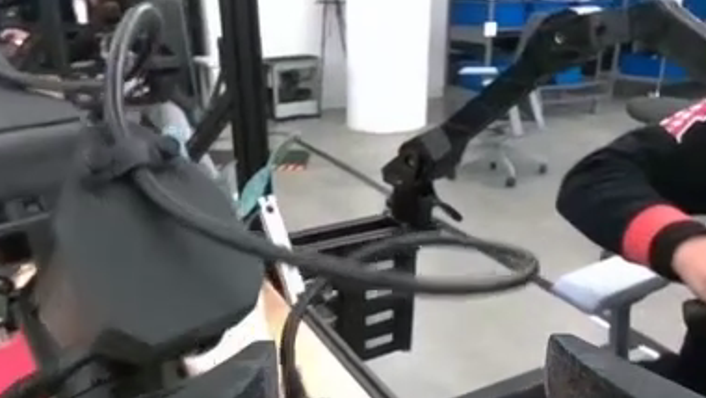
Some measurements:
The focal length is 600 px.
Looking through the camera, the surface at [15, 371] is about 56.6cm away.
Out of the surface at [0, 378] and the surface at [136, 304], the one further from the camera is the surface at [0, 378].
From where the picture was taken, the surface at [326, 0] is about 521.6cm away.
